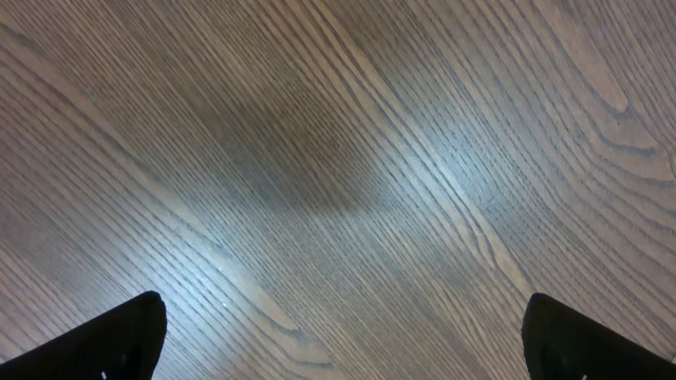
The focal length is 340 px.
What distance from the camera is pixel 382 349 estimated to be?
10.60 inches

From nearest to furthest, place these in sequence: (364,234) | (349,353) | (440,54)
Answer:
(440,54) → (364,234) → (349,353)

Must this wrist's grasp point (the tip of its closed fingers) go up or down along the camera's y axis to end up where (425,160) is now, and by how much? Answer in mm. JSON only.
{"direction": "up", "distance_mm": 54}

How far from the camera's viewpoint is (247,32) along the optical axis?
21.7 cm

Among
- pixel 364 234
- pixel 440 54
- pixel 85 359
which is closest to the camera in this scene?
pixel 85 359

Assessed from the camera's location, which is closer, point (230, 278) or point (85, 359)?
point (85, 359)

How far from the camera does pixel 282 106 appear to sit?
0.747ft

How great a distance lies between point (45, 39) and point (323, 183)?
200mm

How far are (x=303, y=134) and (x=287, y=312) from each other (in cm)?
13.5

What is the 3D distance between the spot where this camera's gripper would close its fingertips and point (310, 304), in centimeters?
17.4

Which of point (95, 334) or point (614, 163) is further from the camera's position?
point (614, 163)

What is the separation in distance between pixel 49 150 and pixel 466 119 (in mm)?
285

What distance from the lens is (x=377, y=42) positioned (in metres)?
0.220

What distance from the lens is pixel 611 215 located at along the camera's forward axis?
0.248 m

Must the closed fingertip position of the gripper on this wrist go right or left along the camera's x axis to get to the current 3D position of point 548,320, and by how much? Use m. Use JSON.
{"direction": "right", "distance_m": 0.052}

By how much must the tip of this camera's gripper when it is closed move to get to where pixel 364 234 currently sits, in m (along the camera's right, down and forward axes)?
(0.019, -0.002, 0.153)

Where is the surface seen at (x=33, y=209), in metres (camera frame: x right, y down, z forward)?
(-0.217, 0.013, 0.241)

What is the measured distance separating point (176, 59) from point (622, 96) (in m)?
0.298

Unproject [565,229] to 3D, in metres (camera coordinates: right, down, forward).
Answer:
(0.166, 0.028, 0.250)

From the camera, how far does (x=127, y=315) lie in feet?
0.257

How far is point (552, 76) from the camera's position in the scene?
0.742 feet

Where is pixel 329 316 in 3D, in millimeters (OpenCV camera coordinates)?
(-8, 96, 262)

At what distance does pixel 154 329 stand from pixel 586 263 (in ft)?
0.946

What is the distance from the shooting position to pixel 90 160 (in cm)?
23.4

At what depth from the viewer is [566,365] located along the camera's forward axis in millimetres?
77

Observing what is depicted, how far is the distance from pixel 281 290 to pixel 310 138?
0.115m

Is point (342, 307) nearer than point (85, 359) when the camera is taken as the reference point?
No
